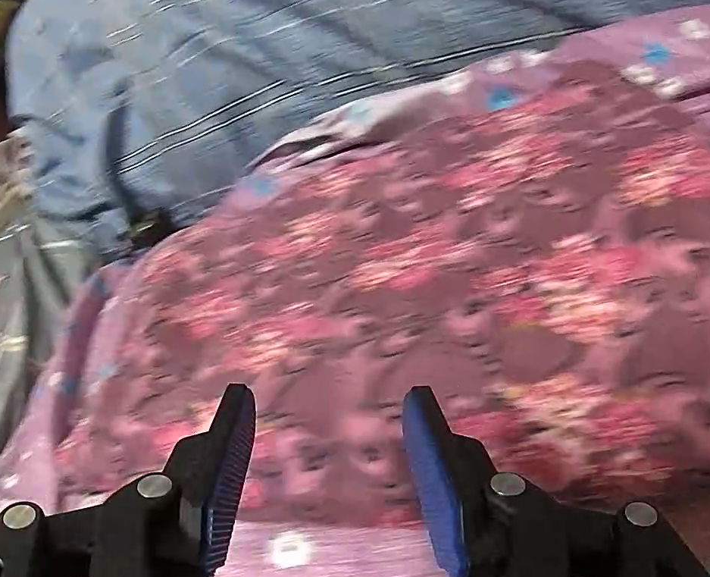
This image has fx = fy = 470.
(1) What depth does the camera see the surface at <241, 355> at?
Solution: 27.0 cm
(2) Answer this for the image: the surface at <689, 483> closer to the camera than the surface at <467, 343>?
Solution: yes
(3) Is it the case that the surface at <416, 24> is closer to the camera than the surface at <348, 497>?
Solution: no
(4) In this picture, how far from the camera is the surface at <695, 160>?
Solution: 17.5 cm
(5) Estimate how far the surface at <241, 355> lies from the surface at <107, 359> in the physical scene.
Solution: 17.9 cm
(6) Tell me the distance from the viewpoint to the surface at <107, 359>.
Solution: 36.6 cm
